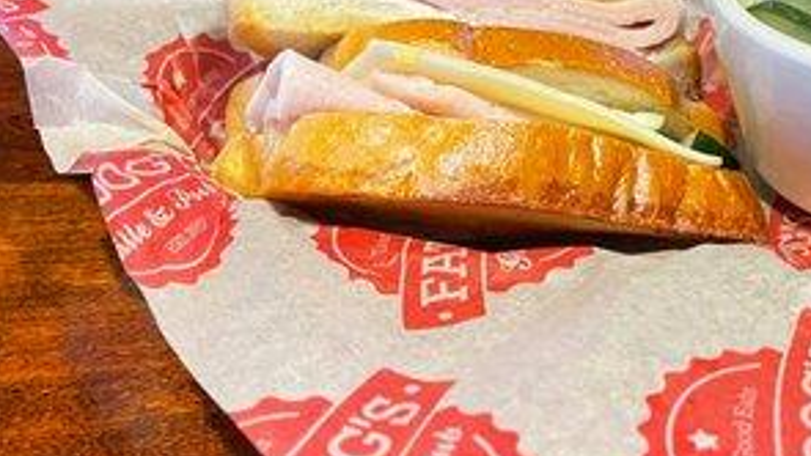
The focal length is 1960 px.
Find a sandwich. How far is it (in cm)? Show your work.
Location: (485, 135)
Opposite edges: (226, 114), (732, 163)
Apparent size = sqrt((732 - 226)^2 + (163 - 114)^2) = 508 px
Physical size ≈ 12.8 cm
Depth = focal length * physical size / apparent size = 1960 * 12.8 / 508 = 49.4 cm
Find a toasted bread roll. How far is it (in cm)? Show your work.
Location: (490, 179)
Opposite edges: (221, 152), (760, 207)
Apparent size = sqrt((760 - 221)^2 + (207 - 152)^2) = 542 px
Physical size ≈ 13.3 cm
Depth = focal length * physical size / apparent size = 1960 * 13.3 / 542 = 48.1 cm
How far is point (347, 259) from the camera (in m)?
0.468
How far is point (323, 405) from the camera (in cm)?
41.6
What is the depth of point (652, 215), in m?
0.485
